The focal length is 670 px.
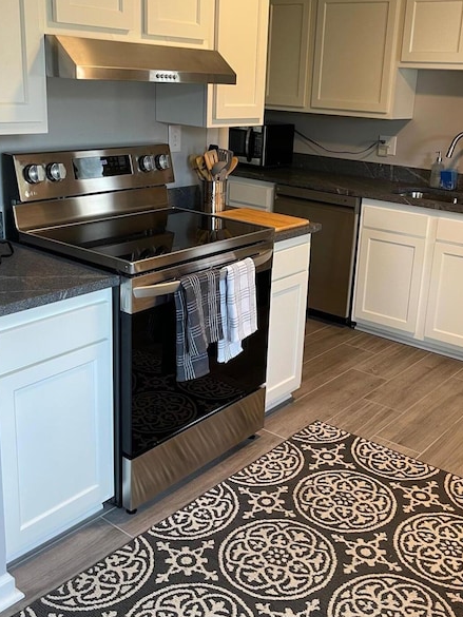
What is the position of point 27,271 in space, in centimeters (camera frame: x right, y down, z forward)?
(-64, -12, 215)

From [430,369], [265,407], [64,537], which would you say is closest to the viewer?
[64,537]

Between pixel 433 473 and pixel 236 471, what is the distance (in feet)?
2.68

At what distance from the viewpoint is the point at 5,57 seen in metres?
2.10

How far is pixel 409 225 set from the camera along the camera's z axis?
3.82 meters

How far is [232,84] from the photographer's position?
285cm

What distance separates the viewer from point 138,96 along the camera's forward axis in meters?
2.92

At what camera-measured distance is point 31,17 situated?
212 cm

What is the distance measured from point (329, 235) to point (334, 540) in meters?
2.19

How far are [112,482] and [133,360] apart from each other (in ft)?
1.58

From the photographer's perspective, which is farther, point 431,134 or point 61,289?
point 431,134

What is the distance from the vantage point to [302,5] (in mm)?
4315

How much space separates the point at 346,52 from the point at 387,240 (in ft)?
4.22

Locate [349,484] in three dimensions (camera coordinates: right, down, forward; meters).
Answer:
(0.47, 0.70, 2.70)

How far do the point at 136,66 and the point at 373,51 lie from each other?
224 centimetres

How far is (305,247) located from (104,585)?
5.26 ft

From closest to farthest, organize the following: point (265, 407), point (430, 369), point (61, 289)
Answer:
point (61, 289) < point (265, 407) < point (430, 369)

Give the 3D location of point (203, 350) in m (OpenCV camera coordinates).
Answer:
(-0.10, 0.15, 2.40)

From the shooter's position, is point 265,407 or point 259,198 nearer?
point 265,407

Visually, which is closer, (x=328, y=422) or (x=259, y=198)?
(x=328, y=422)

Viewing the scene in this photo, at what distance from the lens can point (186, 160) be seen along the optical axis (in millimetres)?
3193

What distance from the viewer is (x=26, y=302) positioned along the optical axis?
193 cm

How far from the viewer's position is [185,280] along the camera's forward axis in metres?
2.30
